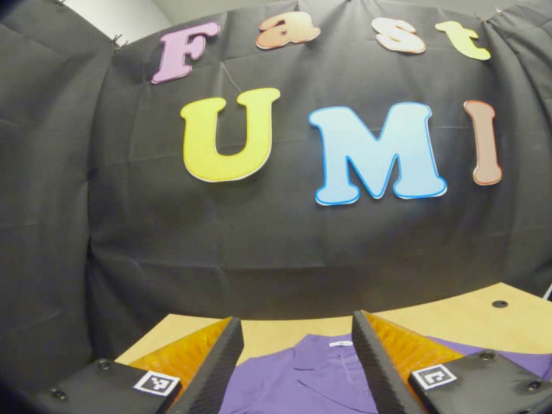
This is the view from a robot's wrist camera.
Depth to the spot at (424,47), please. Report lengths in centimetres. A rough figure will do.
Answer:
about 62 cm
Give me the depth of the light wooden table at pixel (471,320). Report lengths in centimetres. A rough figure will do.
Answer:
about 46 cm
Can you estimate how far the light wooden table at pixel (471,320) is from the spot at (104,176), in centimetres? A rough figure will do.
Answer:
about 144 cm
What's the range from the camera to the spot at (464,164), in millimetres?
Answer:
about 628 mm
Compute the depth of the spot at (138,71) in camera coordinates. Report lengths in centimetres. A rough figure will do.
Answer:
about 93 cm
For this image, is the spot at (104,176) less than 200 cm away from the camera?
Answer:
yes
